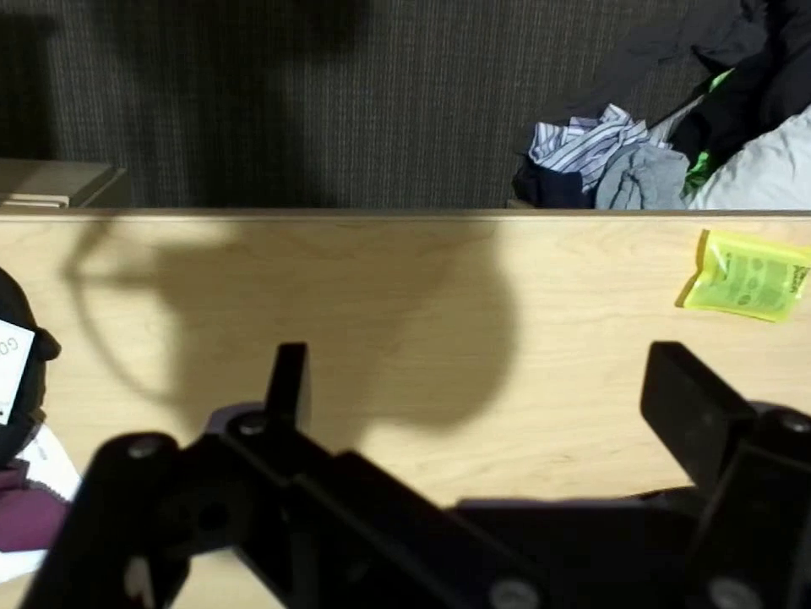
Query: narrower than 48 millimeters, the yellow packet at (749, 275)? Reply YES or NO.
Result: NO
